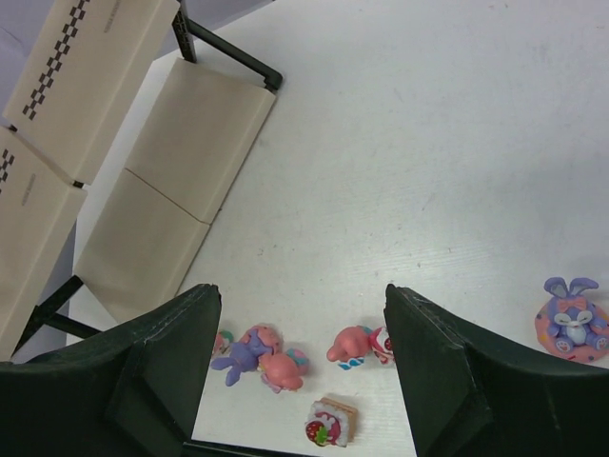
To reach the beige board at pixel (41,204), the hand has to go left.
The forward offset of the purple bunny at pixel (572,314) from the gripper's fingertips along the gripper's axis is 7.0 centimetres.
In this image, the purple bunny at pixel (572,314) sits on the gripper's right.
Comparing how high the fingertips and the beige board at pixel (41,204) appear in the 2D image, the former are lower.
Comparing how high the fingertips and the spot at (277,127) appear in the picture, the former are lower.
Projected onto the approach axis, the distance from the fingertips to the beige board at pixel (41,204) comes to 21.6 centimetres.
